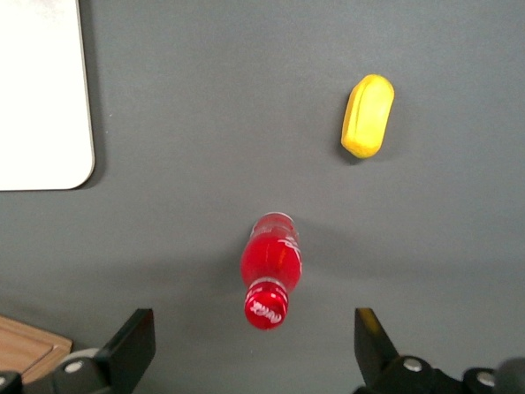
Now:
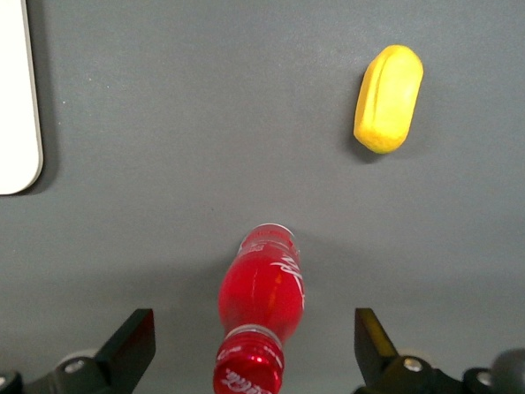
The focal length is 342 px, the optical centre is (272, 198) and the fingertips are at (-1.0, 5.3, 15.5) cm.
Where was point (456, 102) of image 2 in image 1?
[422, 116]
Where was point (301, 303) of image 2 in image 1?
[300, 269]
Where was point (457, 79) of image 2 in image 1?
[423, 99]
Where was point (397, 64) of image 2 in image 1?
[373, 90]
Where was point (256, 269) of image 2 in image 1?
[268, 244]
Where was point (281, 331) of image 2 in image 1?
[286, 284]
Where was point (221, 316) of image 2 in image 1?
[244, 276]
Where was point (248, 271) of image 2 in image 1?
[261, 246]
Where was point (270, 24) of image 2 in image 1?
[275, 54]
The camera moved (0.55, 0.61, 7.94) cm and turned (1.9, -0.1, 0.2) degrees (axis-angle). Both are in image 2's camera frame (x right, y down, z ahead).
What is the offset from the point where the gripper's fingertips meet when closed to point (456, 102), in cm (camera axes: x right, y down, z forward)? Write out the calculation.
Match in image 1: (422, 116)
Lens distortion: small
Without the rotation = (422, 116) rotated by (-1.9, 0.1, -0.2) degrees = (421, 127)
Parallax in x = 421 - 456 = -35 px
Pixels from centre = 421 - 272 = 149 px
Depth = (focal length * move right - pixels from centre * move ahead) / parallax = (342 * 0.55 - 149 * 7.94) / (-35) = (188.1 - 1183.06) / (-35) = -994.96 / (-35) = 28.4 cm
Right of the camera ~ 15.5 cm
Down from the camera ~ -8.1 cm
From the fingertips = (right, down, depth) - fingertips = (15.5, -8.1, 28.4) - (-1.0, 5.3, 15.5) = (16.5, -13.4, 12.9) cm
Is that point where the fingertips would close? no
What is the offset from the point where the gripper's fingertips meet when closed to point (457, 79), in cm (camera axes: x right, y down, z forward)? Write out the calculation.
Match in image 1: (423, 99)
Lens distortion: small
Without the rotation = (423, 99) rotated by (-1.9, 0.1, -0.2) degrees = (422, 111)
Parallax in x = 422 - 457 = -35 px
Pixels from centre = 422 - 272 = 150 px
Depth = (focal length * move right - pixels from centre * move ahead) / parallax = (342 * 0.55 - 150 * 7.94) / (-35) = (188.1 - 1191) / (-35) = -1002.9 / (-35) = 28.7 cm
Right of the camera ~ 15.8 cm
Down from the camera ~ -10.0 cm
From the fingertips = (right, down, depth) - fingertips = (15.8, -10.0, 28.7) - (-1.0, 5.3, 15.5) = (16.8, -15.3, 13.2) cm
Is that point where the fingertips would close? no
